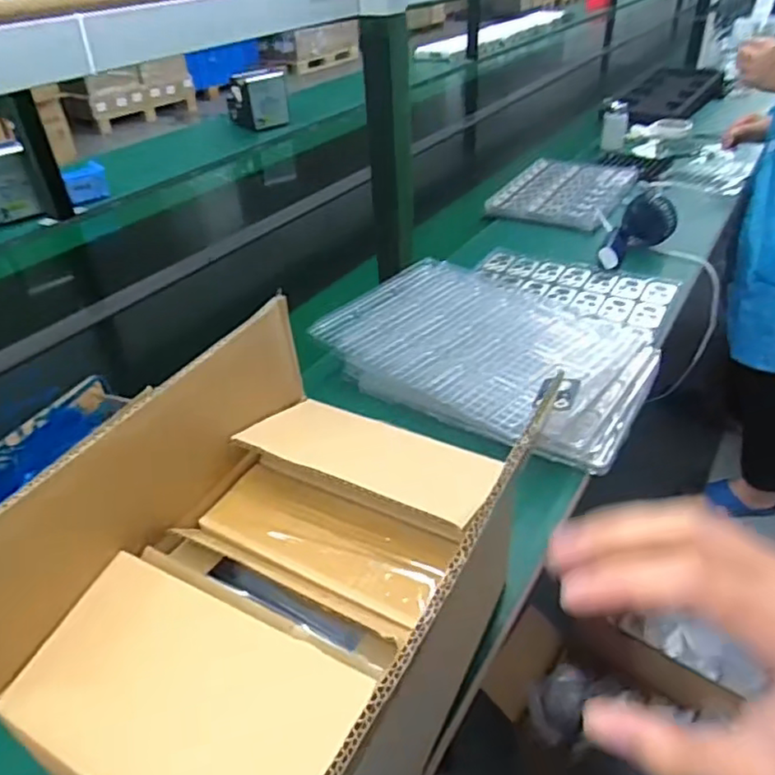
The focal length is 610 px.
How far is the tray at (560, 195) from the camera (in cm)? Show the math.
Edge pixels: (485, 215), (637, 173)
Actual size ≈ 34.2 cm
Apparent size = √((637 − 485)² + (215 − 173)²) = 158 px
Depth = focal length × actual size / apparent size = 610 × 34.2 / 158 = 132.0 cm
